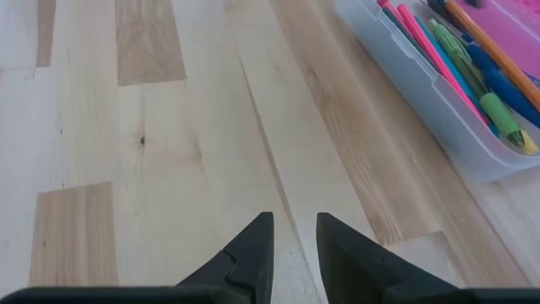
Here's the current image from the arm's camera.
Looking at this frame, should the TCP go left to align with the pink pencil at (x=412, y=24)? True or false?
False
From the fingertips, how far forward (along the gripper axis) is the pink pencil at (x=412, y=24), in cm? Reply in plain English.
Close to 19.4 centimetres.
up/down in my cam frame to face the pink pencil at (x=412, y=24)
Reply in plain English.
Head up to aim at the pink pencil at (x=412, y=24).
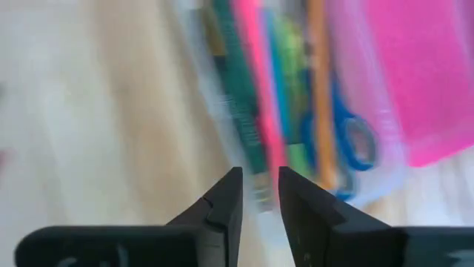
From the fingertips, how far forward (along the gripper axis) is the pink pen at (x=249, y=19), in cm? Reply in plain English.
Close to 9.3 centimetres.
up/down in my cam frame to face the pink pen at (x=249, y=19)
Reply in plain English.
Head up to aim at the pink pen at (x=249, y=19).
